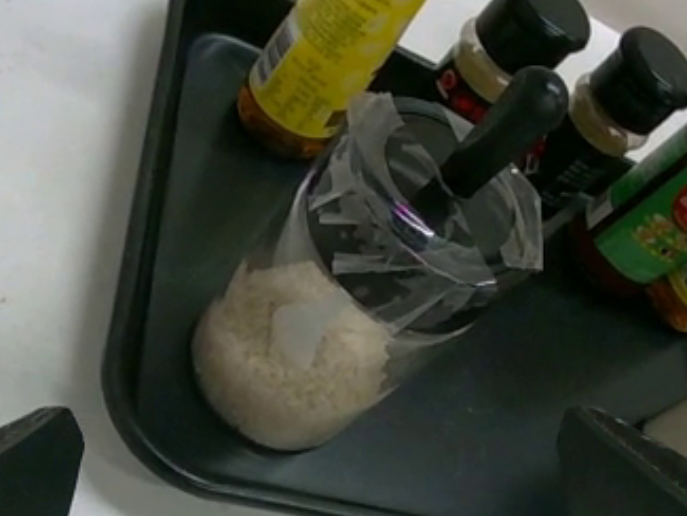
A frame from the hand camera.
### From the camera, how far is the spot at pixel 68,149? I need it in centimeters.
That's 30.1 centimeters.

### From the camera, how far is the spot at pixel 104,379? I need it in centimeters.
That's 23.5 centimeters.

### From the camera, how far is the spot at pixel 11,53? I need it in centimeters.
That's 31.2 centimeters.

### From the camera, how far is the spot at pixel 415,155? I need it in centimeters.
That's 21.4 centimeters.

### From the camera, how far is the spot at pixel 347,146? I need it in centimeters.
That's 20.9 centimeters.

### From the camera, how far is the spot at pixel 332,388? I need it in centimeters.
That's 24.8 centimeters.

